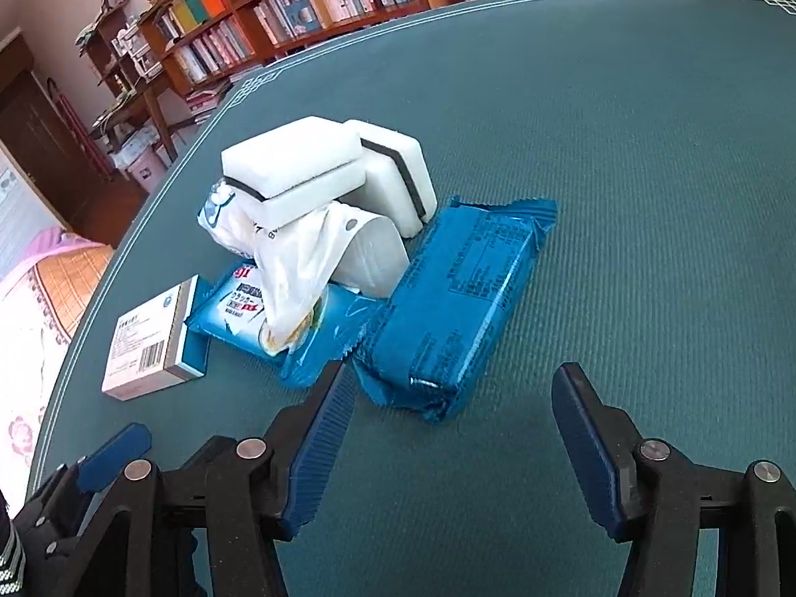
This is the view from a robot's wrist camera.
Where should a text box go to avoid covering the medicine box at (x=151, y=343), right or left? Right.
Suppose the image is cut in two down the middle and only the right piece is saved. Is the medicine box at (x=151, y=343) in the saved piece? No.
